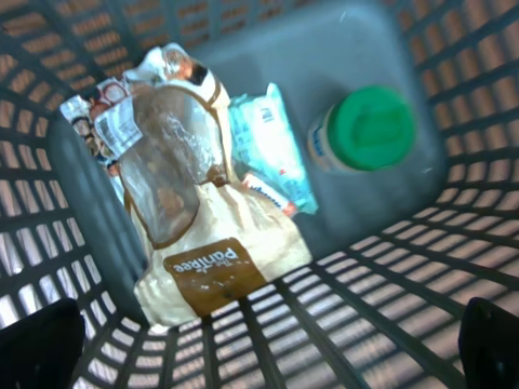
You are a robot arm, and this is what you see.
Spin the picture half a turn in its own plane. Which side of the pale green packet at (264, 145) is the green lid on then, right or left?
Options: left | right

left

Hooking the green lid and towing it rightward across the picture would take it which way, toward the centre or away from the centre?
Options: toward the centre | away from the centre

away from the centre

